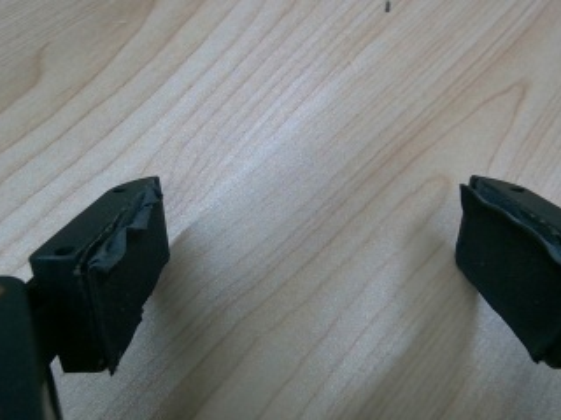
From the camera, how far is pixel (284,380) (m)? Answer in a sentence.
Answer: The depth is 0.089 m.
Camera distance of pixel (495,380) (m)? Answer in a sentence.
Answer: Pixel (495,380) sits about 0.088 m away.
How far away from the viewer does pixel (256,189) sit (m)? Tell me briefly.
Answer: 0.110 m or so.
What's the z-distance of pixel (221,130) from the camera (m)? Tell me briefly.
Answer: Roughly 0.119 m.
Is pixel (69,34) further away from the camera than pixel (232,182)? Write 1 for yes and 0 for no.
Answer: 1
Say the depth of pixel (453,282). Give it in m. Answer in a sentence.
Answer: Pixel (453,282) sits about 0.098 m away.
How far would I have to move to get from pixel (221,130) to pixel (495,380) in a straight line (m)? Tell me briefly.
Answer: Close to 0.099 m.
